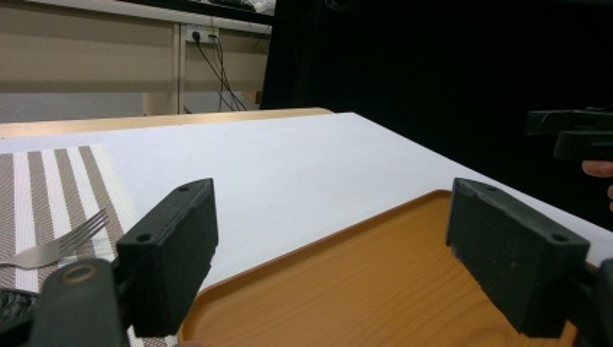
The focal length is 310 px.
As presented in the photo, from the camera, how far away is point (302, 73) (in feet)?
4.874

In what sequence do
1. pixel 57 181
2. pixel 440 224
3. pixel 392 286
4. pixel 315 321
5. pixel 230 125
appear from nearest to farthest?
pixel 315 321 < pixel 392 286 < pixel 57 181 < pixel 440 224 < pixel 230 125

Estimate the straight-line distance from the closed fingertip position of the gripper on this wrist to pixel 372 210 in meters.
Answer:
0.269

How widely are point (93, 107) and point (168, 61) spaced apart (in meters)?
0.413

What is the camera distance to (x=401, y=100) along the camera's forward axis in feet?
3.993

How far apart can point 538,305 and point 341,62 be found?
1446mm

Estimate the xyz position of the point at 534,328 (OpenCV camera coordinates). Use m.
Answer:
(0.049, 0.034, 0.068)

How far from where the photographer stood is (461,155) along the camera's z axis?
3.516 ft

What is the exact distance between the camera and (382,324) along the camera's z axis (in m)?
0.228

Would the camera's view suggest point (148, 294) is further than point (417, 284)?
No

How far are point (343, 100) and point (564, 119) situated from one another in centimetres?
114.8

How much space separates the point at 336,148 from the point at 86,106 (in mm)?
1382

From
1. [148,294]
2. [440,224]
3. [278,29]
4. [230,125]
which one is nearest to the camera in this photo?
[148,294]

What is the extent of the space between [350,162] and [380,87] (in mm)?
893

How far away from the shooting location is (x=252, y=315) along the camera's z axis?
0.212 meters

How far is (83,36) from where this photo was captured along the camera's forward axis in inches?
50.60

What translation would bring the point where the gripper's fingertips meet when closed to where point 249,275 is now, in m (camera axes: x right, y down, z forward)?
(-0.052, 0.068, 0.121)

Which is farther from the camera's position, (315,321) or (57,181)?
(57,181)

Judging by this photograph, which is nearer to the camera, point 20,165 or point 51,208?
point 51,208

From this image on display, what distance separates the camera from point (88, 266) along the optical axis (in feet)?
0.201

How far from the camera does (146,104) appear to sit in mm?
1625

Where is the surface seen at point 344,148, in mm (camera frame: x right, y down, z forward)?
(65, -44, 533)

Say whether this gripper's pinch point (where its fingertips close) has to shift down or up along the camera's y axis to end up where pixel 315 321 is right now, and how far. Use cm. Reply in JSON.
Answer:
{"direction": "down", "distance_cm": 9.6}

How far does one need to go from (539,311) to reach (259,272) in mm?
200

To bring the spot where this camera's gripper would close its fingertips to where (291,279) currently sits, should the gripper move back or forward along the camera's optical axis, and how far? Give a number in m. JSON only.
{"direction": "forward", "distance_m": 0.134}

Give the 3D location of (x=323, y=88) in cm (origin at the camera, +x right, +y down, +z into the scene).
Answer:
(8.0, -40.9, 151.0)

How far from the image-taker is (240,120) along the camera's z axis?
548mm
